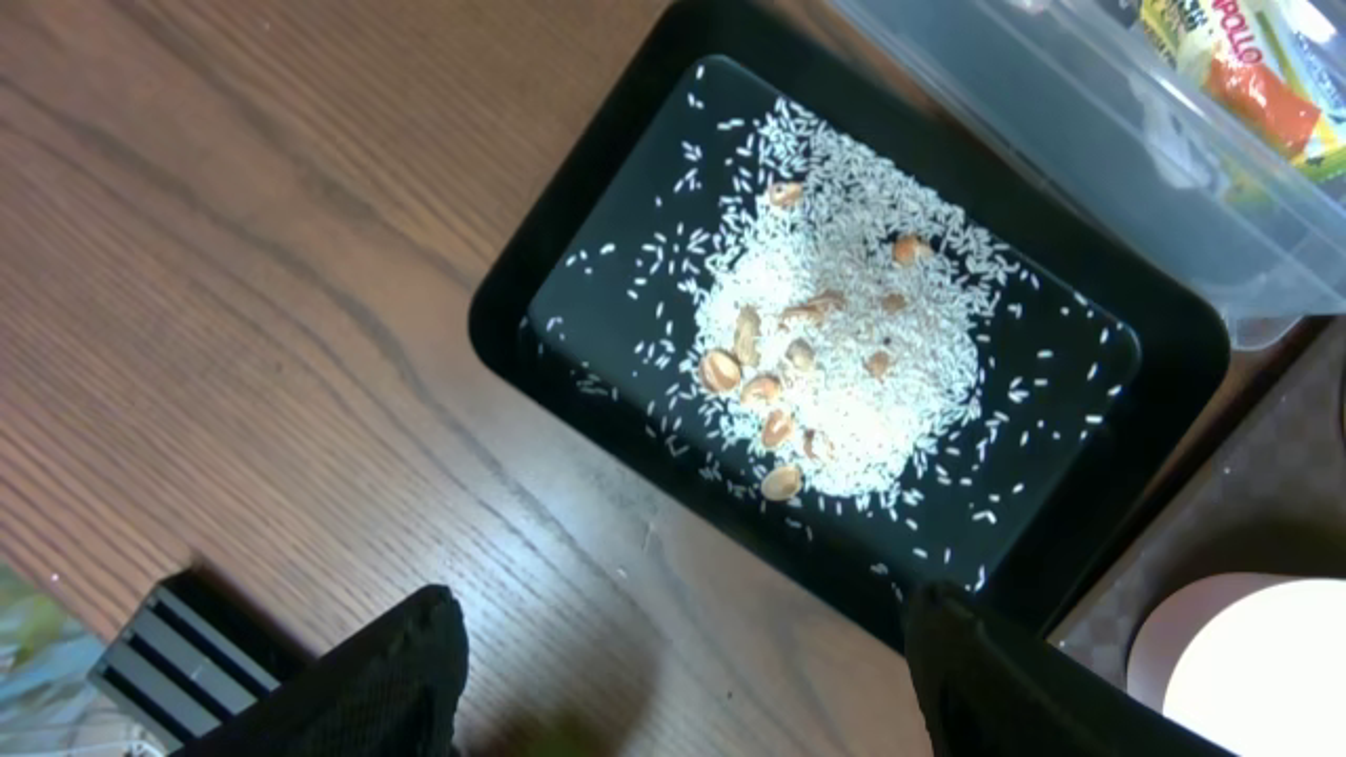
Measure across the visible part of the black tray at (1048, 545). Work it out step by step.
Real size ≈ 27.5 cm
Edge pixels: (575, 149), (1131, 529)
Size in pixels = sqrt((1131 - 575)^2 + (529 - 149)^2) = 673 px
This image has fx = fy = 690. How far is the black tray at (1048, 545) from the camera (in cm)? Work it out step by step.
Distance = focal length * real size / size in pixels = 690 * 27.5 / 673 = 28.2 cm
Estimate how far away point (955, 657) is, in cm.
7.4
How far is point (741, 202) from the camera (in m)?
0.316
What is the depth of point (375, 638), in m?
0.078
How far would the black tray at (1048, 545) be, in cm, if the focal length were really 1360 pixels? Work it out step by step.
Distance = focal length * real size / size in pixels = 1360 * 27.5 / 673 = 55.6 cm
